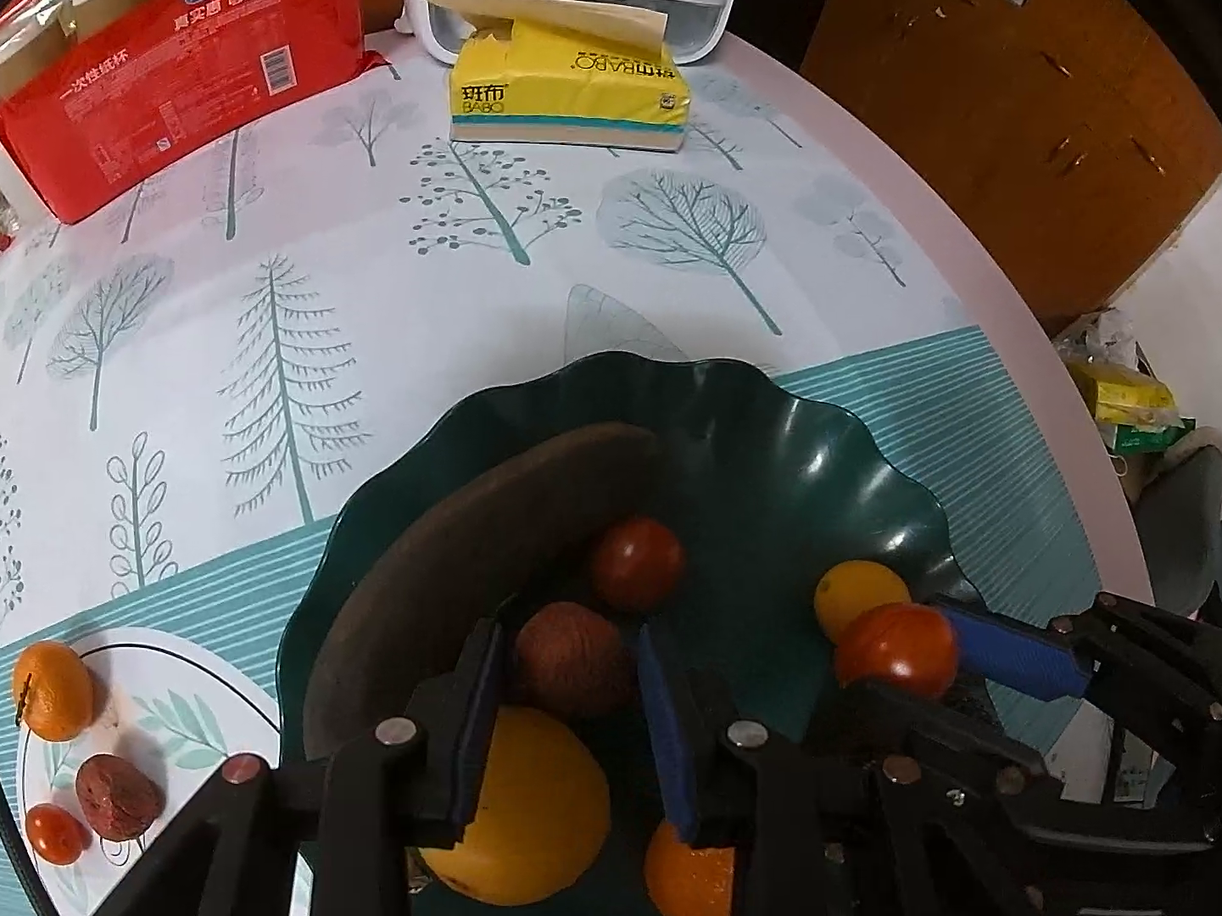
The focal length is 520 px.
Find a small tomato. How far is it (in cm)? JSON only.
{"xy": [634, 561], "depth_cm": 14.3}
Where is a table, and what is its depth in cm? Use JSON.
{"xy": [482, 269], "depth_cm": 21.1}
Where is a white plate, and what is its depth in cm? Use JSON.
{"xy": [166, 710], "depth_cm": 13.8}
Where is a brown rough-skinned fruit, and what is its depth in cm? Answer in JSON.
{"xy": [571, 667], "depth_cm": 11.4}
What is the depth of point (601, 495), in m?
0.147
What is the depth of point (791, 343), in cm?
21.2
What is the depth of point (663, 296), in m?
0.214
